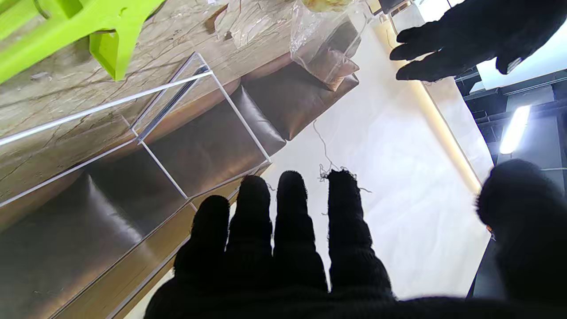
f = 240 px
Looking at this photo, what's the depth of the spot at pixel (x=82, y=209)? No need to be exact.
Roughly 45 centimetres.

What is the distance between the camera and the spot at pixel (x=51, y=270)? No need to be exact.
Approximately 41 centimetres.

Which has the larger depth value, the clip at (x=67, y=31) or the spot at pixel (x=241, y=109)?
The more distant is the spot at pixel (x=241, y=109).

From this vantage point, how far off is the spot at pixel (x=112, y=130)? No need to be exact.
Around 40 centimetres.

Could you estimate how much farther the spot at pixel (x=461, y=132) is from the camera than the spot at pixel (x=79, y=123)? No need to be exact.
Around 73 centimetres, I think.

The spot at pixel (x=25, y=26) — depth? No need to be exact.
Looks like 11 centimetres.

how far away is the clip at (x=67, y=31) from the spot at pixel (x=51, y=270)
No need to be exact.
I get 49 centimetres.

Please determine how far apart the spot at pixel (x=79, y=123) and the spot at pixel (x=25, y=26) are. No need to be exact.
About 23 centimetres.

